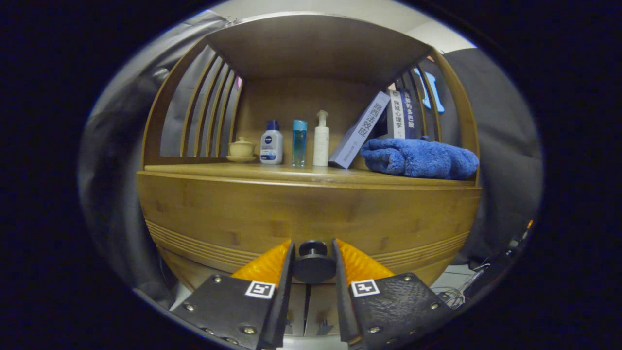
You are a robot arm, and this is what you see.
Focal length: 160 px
> Depth of the point at x=249, y=137 from the viewer? (in mm) Leave out the unit.
484
> Figure out whether the point at x=269, y=267 or the closed drawer located at x=311, y=218 is nearer the camera.
point at x=269, y=267
> Estimate depth: the point at x=385, y=148. (in mm) Leave out the unit.
224
> Depth-wise, the point at x=318, y=238 or the point at x=306, y=272: which comes first?
point at x=306, y=272
> is the point at x=221, y=150 more distant from the lens than the point at x=406, y=157
Yes.
